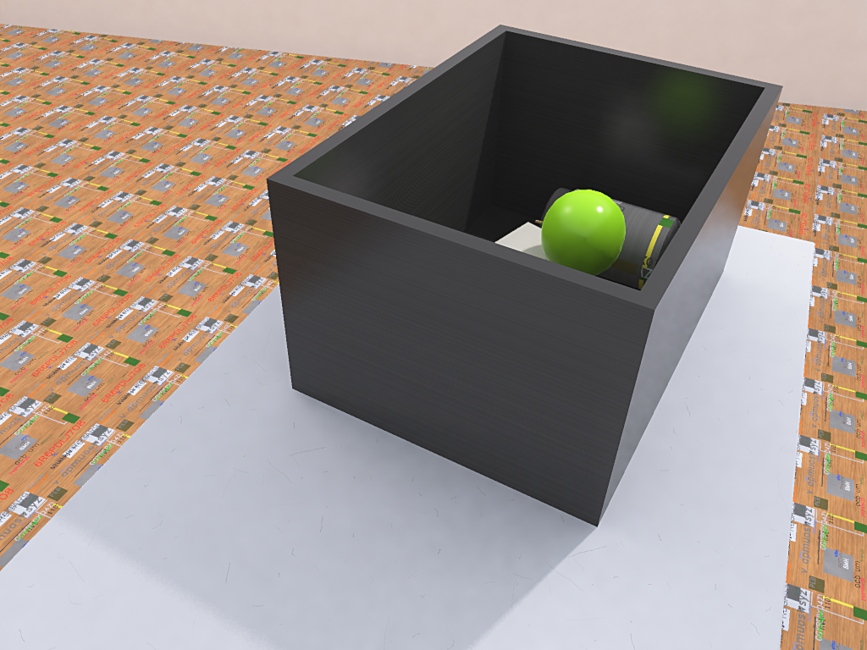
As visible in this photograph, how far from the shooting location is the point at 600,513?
0.61 meters

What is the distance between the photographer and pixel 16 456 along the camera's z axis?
5.219 ft

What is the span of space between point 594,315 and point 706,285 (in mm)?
296

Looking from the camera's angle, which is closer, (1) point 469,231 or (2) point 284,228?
(2) point 284,228

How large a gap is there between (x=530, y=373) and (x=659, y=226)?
1.052 feet

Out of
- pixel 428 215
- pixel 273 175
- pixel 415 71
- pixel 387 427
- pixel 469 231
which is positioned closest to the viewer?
pixel 273 175

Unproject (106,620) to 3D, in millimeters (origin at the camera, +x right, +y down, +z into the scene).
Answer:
(-229, 207, 551)

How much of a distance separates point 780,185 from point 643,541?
7.277 feet

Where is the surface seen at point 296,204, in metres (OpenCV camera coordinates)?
(-0.102, -0.090, 0.590)

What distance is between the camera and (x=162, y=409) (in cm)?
70.8

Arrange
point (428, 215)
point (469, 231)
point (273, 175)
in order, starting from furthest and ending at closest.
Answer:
1. point (469, 231)
2. point (428, 215)
3. point (273, 175)

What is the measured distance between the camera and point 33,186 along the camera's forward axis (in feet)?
7.87

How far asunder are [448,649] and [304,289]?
0.967ft

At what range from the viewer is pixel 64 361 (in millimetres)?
1807

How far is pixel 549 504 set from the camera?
0.64 m

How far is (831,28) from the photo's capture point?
111.12 inches

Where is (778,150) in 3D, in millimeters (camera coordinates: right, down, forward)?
(1187, -602, 2713)

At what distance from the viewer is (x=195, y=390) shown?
72.7cm

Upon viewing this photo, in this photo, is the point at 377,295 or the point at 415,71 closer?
the point at 377,295

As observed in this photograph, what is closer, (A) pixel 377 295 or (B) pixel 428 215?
(A) pixel 377 295

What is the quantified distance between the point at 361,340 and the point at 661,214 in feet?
1.22

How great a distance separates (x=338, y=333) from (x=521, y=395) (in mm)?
166

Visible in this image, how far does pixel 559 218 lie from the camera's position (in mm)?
710
